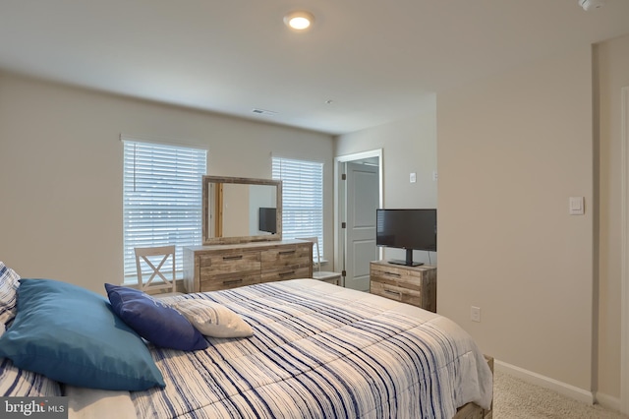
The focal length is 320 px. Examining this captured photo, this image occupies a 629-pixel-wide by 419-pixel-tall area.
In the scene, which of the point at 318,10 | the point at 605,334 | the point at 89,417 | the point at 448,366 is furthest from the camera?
the point at 605,334

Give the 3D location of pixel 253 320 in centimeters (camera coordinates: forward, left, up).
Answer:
(177, 34, -61)

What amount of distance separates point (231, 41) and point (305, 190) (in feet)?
9.40

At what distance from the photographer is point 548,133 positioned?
8.25ft

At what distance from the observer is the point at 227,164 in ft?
13.7

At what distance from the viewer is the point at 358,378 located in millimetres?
1201

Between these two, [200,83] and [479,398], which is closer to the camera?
[479,398]

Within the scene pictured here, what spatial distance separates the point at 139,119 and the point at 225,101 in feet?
3.19

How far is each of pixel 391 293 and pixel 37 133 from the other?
391 cm

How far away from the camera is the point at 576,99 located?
2.38 metres

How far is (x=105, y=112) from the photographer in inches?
132

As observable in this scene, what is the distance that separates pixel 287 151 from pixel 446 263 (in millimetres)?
2670

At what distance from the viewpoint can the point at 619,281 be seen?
2.23m

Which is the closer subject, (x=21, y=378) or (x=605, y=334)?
(x=21, y=378)

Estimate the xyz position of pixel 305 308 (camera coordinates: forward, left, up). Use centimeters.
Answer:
(195, 6, -60)

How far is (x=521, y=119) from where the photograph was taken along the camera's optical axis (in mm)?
2664

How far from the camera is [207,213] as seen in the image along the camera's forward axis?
400 cm

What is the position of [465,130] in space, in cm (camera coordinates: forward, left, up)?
(305, -143, 75)

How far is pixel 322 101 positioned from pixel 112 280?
2958mm

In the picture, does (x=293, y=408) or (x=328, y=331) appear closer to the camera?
(x=293, y=408)

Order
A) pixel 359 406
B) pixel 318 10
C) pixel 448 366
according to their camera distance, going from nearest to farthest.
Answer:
pixel 359 406 < pixel 448 366 < pixel 318 10

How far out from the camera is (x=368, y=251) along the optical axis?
18.1ft

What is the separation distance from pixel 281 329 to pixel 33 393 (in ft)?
3.16
